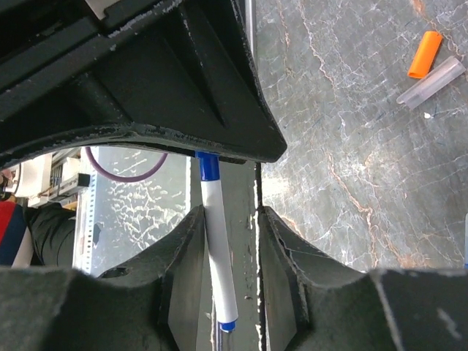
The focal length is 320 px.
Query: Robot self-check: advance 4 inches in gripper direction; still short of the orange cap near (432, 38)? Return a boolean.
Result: True
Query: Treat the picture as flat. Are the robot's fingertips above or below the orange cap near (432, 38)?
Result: Below
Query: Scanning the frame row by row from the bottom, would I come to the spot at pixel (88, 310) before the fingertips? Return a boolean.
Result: True
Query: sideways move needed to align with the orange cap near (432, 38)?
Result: Right 5 inches
